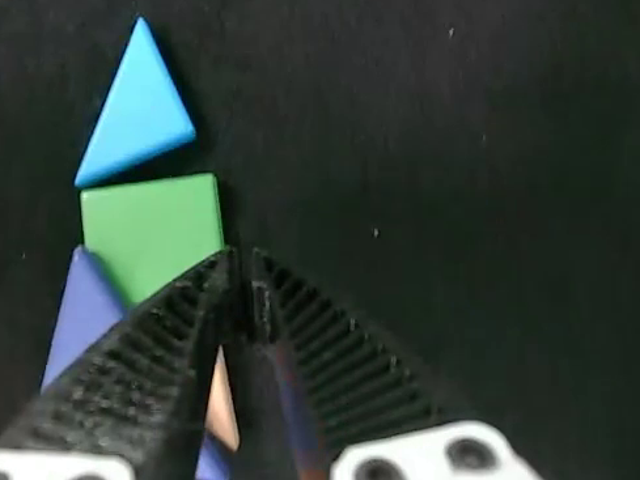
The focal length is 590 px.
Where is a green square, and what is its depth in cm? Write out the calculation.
Location: (151, 226)
Opposite edges: (88, 249), (223, 231)
Size in pixels = sqrt((223 - 88)**2 + (249 - 231)**2) = 136 px
Actual size ~ 3.6 cm
Depth = focal length * actual size / size in pixels = 590 * 3.6 / 136 = 15.6 cm
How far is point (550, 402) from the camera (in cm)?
15.9
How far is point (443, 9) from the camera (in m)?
0.169
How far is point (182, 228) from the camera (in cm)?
15.8
